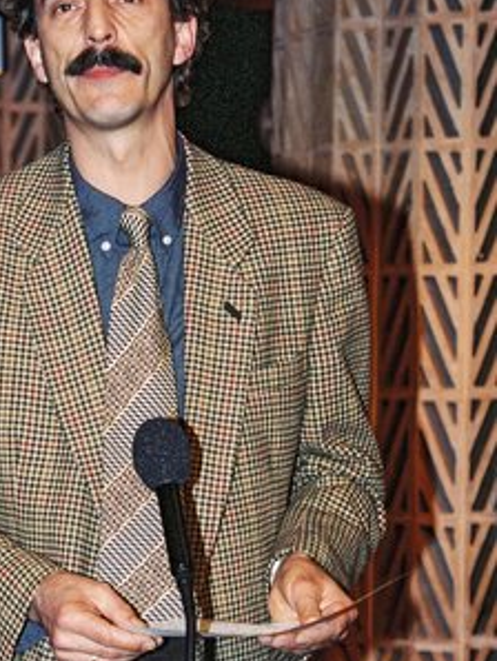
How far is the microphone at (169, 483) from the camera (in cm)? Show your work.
Edge pixels: (181, 419), (181, 594)
Actual size across the line of sight ≈ 15.4 cm
Size in the image = 594 - 419 = 175 px
Focal length ≈ 4160 px
Depth = focal length × actual size / size in the image = 4160 × 15.4 / 175 = 366.1 cm
